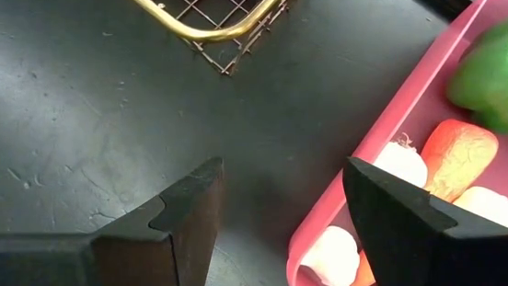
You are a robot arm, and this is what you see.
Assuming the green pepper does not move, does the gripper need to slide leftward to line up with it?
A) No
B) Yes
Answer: A)
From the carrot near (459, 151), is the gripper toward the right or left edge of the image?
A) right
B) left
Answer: B)
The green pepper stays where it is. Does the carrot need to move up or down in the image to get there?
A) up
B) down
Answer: A)
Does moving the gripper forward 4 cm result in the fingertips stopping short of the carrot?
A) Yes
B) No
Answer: A)
